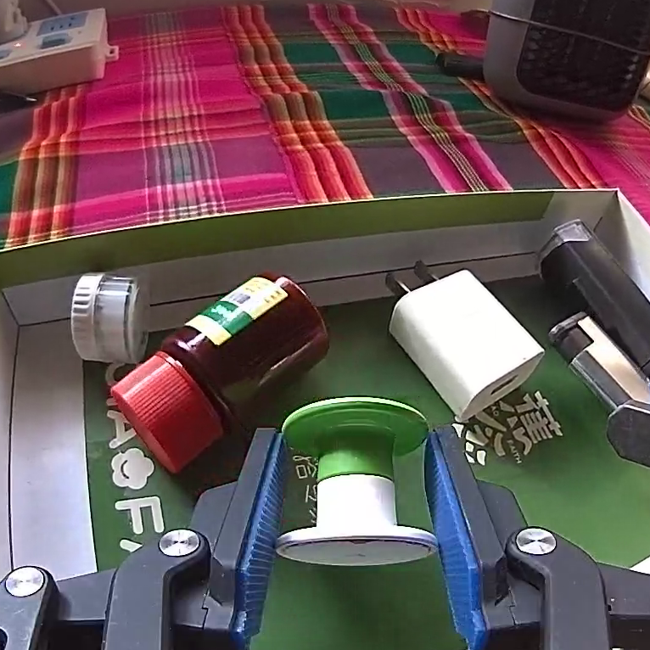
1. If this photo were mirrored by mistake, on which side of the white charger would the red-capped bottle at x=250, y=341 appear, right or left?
Right.
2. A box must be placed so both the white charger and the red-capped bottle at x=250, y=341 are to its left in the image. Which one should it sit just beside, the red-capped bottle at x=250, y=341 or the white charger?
The white charger.
